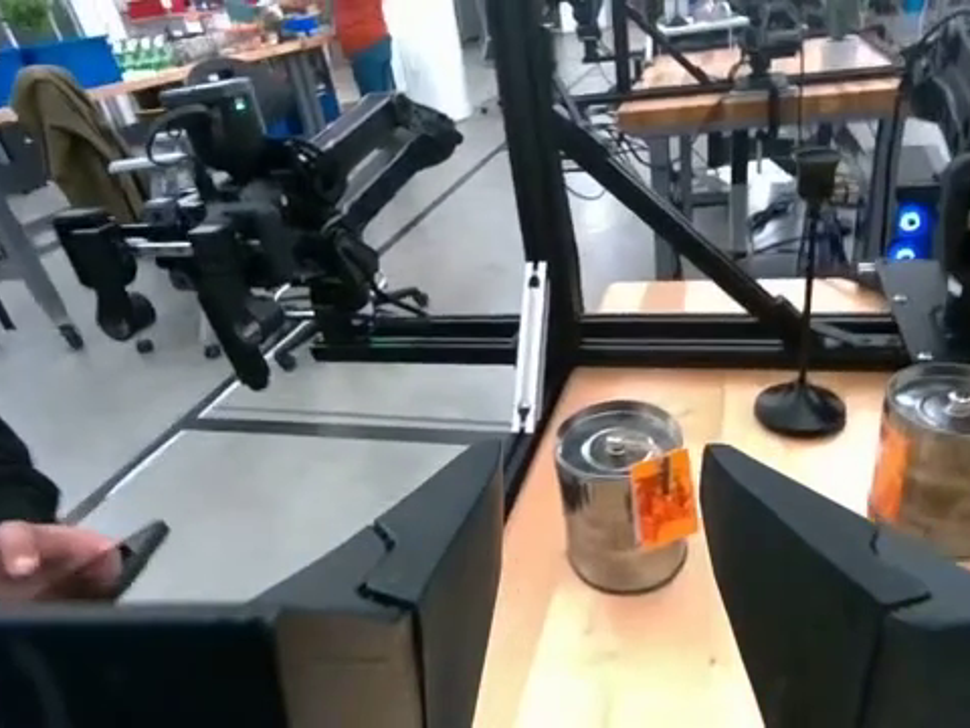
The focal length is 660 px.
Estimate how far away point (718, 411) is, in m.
0.53
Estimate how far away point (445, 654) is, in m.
0.07
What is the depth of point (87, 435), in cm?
226.3
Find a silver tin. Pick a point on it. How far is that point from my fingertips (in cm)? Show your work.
Where the fingertips would meet: at (611, 473), depth ≈ 10.9 cm
Silver tin: at (617, 433), depth ≈ 37.9 cm
Ahead = object depth - fingertip depth = 37.9 - 10.9 = 27.0 cm
Right of the fingertips ≈ 2.9 cm
Down from the fingertips ≈ 2.3 cm
Straight-line distance = sqrt(ahead^2 + right^2 + down^2) = sqrt(27.0^2 + 2.9^2 + 2.3^2) = 27.3 cm
